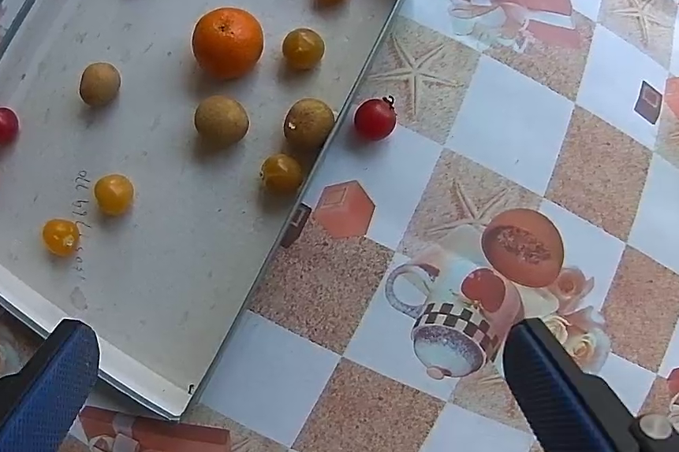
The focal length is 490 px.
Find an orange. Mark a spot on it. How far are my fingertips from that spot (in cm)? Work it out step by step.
Where the fingertips would meet: pixel (303, 319), depth: about 12.9 cm
Orange: pixel (225, 34), depth: about 24.1 cm
Ahead = object depth - fingertip depth = 24.1 - 12.9 = 11.2 cm
Right of the fingertips: about -3.9 cm
Down from the fingertips: about -11.5 cm
Distance = sqrt(ahead^2 + right^2 + down^2) = sqrt(11.2^2 + (-3.9)^2 + (-11.5)^2) = 16.5 cm
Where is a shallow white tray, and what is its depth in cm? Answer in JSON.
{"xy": [160, 279], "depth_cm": 25.8}
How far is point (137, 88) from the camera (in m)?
0.27
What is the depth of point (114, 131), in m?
0.27
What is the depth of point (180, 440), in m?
0.25
